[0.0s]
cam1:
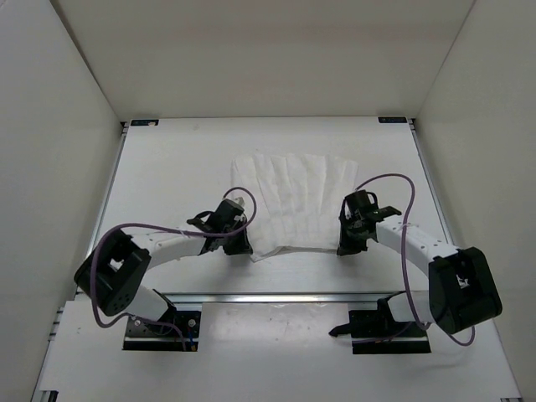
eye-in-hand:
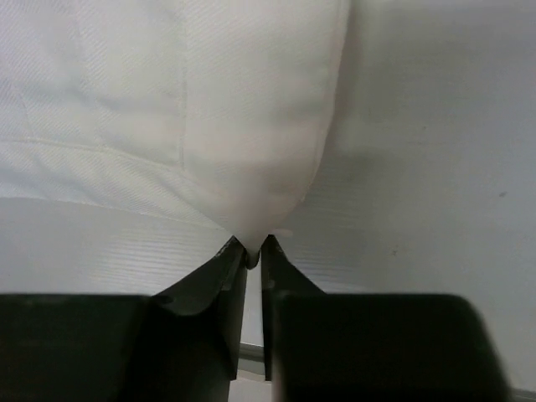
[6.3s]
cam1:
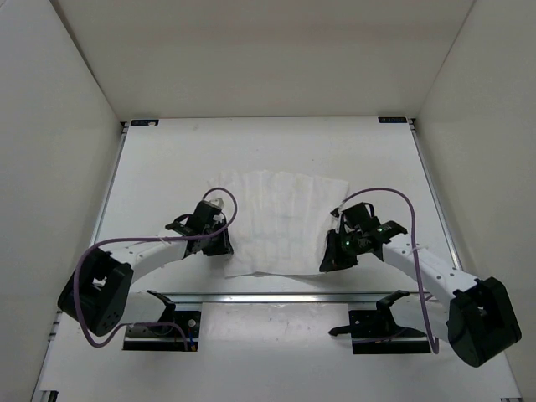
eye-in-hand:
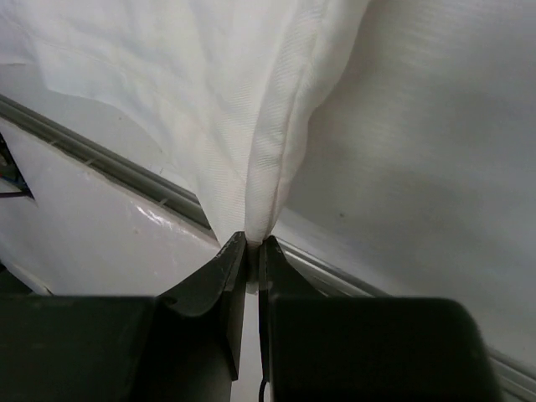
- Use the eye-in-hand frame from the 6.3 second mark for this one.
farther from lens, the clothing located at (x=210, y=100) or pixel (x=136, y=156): pixel (x=136, y=156)
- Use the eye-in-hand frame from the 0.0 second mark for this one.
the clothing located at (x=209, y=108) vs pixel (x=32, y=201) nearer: the clothing located at (x=209, y=108)
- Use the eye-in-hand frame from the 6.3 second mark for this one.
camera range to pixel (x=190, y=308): 3 inches
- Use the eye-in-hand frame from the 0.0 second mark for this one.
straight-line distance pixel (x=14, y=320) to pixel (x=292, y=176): 5 inches
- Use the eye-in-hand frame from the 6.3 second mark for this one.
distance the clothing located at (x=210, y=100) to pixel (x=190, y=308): 5 inches
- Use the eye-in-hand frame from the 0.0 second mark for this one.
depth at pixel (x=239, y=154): 5 inches
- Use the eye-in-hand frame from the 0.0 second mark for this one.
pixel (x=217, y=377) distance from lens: 3 inches
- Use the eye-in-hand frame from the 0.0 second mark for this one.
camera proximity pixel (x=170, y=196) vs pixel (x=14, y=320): pixel (x=14, y=320)
